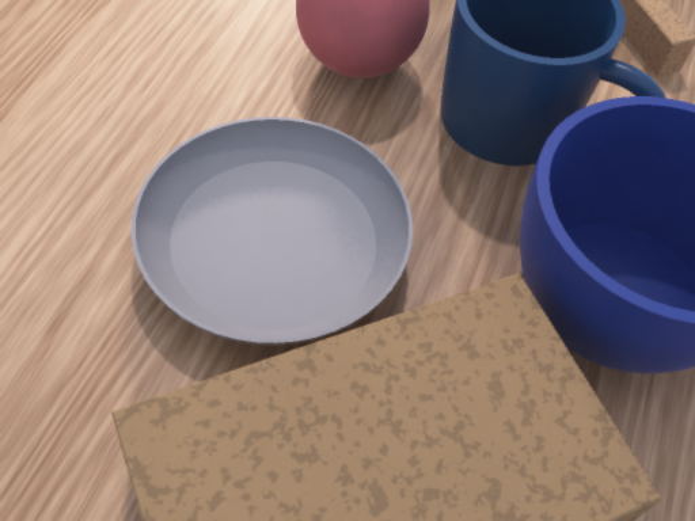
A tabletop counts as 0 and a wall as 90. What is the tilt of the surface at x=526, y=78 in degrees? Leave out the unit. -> 88
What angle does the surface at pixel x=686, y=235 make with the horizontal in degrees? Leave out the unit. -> 66
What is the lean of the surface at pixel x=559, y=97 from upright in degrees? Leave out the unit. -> 3
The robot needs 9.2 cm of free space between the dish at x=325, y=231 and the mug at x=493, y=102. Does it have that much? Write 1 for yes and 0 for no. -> 0
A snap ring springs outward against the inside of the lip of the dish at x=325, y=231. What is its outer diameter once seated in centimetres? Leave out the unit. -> 11.5
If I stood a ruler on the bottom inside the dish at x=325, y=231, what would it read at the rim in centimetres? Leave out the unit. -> 1.5
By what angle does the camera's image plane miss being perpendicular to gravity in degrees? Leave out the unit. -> 34
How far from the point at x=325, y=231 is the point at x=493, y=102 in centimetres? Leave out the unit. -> 9.5
